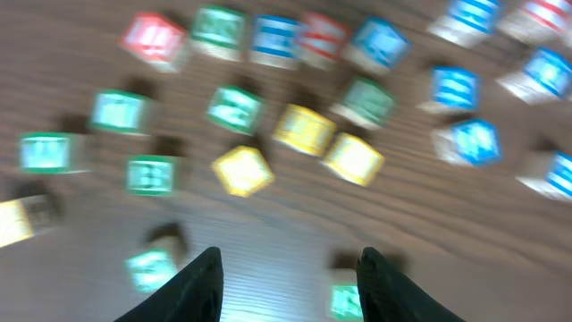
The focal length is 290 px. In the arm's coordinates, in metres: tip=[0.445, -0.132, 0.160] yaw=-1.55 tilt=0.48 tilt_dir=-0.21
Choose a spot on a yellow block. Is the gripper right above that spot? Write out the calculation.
Yellow block: pixel (305, 130)
Where the gripper would land: (265, 200)
Error right in the picture ≈ 0.029 m
Error up in the picture ≈ 0.059 m
Picture right, in the arm's axes = (cos(yaw), sin(yaw)) = (cos(-1.55), sin(-1.55)) = (0.021, -1.000)
Picture up, in the arm's axes = (-sin(yaw), cos(yaw)) = (1.000, 0.021)
Move = error right × picture right + error up × picture up = 0.029 × (0.021, -1.000) + 0.059 × (1.000, 0.021) = (0.060, -0.028) m
New position = tip + move = (0.445, -0.132) + (0.060, -0.028) = (0.505, -0.160) m
Distance to move = √(0.060² + (-0.028)²) = 0.066 m
Lined up (within 0.02 m)? 0.066 ≥ 0.02, so no
